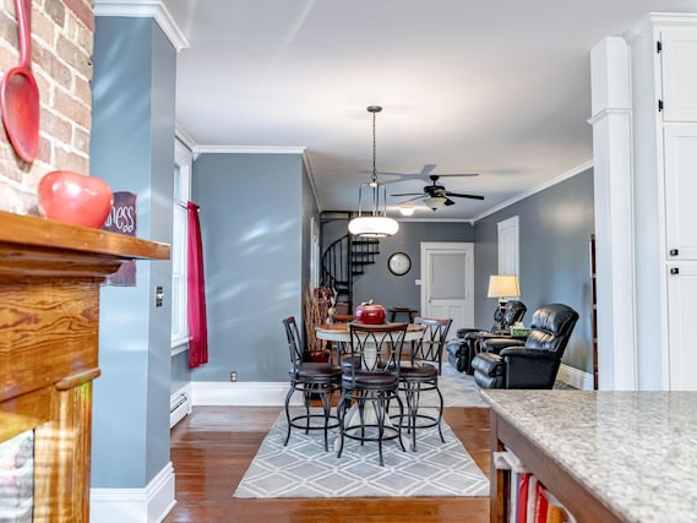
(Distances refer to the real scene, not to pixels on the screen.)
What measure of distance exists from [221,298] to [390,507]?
3.05 m

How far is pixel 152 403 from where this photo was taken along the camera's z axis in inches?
107

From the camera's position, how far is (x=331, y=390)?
404cm

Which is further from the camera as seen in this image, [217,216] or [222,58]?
[217,216]

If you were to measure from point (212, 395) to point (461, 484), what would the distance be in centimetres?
295

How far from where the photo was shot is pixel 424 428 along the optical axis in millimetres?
4128

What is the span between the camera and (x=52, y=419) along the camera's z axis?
1.28 metres

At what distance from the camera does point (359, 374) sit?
3.72 meters

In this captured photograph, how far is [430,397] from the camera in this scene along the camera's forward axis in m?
5.83

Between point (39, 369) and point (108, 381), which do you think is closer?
point (39, 369)

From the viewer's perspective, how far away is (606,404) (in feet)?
5.05

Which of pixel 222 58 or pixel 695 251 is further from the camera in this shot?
pixel 222 58

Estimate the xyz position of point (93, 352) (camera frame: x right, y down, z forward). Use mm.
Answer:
(-716, 255, 1487)

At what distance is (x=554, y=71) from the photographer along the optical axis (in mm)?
3495

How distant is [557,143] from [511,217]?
11.9 ft

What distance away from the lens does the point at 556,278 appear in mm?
7012

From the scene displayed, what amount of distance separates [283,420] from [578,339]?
12.4ft

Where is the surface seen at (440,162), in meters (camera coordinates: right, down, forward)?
(1.07, -1.16, 6.09)

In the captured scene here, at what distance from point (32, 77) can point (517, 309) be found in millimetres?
7124

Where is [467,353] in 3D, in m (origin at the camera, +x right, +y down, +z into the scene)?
(1.65, 1.27, 7.24)

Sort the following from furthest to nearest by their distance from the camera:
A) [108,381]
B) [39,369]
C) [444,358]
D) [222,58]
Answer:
[444,358] > [222,58] > [108,381] > [39,369]

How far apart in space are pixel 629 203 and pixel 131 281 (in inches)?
108

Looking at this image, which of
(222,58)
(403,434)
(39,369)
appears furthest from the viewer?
(403,434)
